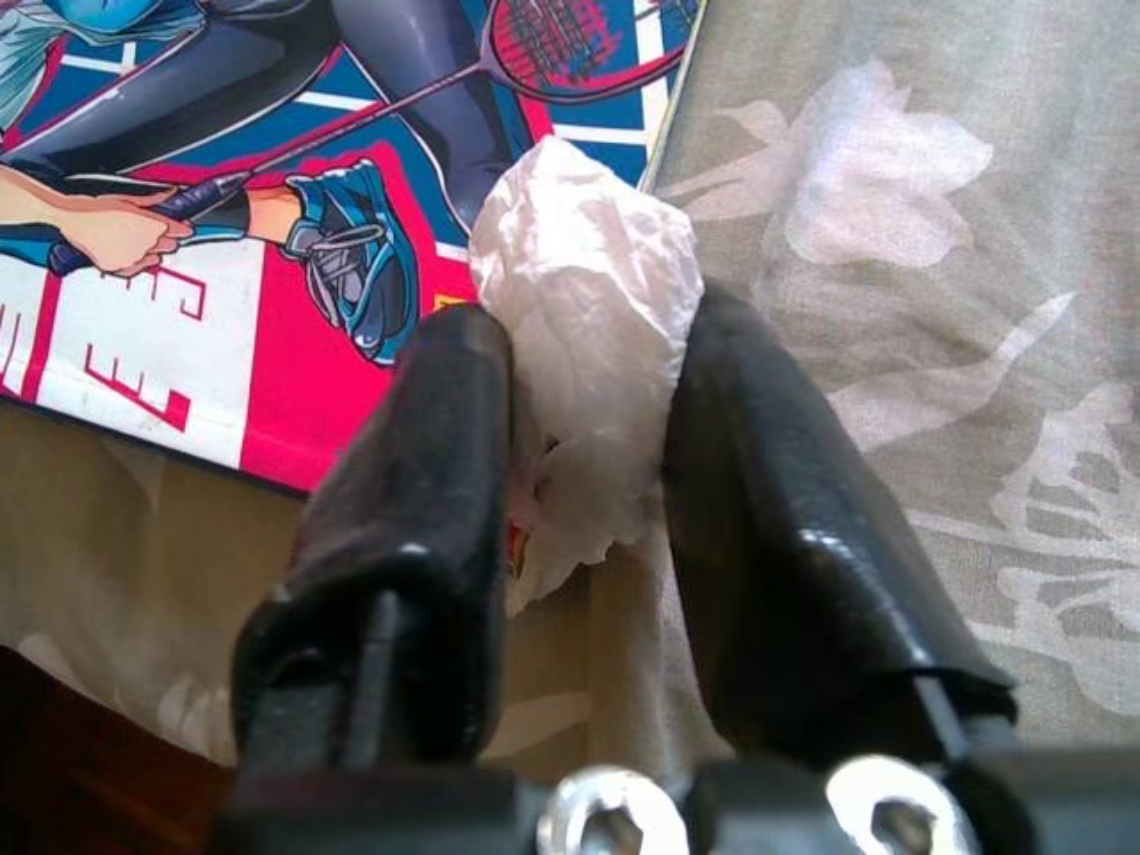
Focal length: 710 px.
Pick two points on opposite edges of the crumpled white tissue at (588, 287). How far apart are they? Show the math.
Physical size ≈ 5.5 cm
Endpoints: (572, 147), (618, 542)
Size in pixels = √((618 - 572)² + (542 - 147)²) = 398 px
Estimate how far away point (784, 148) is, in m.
0.118
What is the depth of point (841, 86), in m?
0.119
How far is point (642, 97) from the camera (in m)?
0.120
